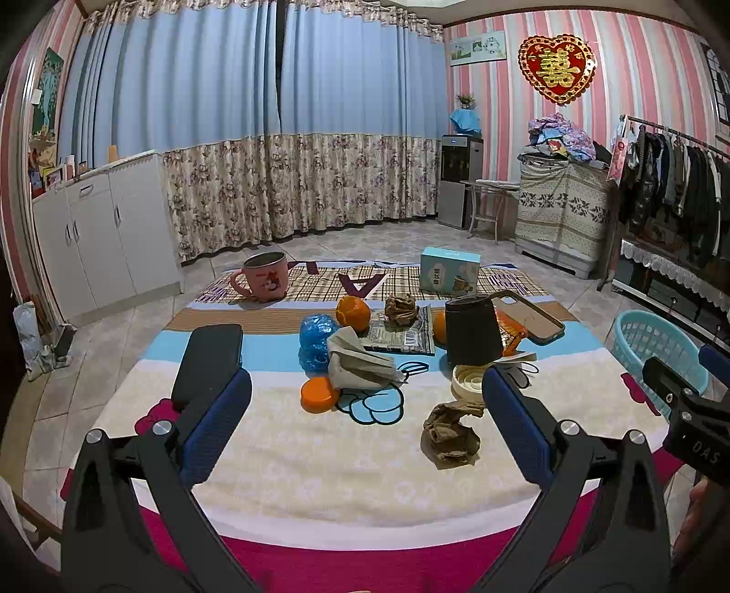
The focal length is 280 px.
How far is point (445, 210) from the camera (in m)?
3.016
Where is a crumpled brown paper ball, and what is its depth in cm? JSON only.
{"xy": [451, 441], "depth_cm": 21.0}
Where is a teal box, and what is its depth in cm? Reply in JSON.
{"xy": [450, 269], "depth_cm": 48.8}
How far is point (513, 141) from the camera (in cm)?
231.2
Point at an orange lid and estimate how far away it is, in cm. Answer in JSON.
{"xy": [319, 394], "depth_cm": 27.3}
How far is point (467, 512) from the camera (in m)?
0.160
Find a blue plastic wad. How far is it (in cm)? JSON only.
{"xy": [315, 335], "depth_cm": 33.0}
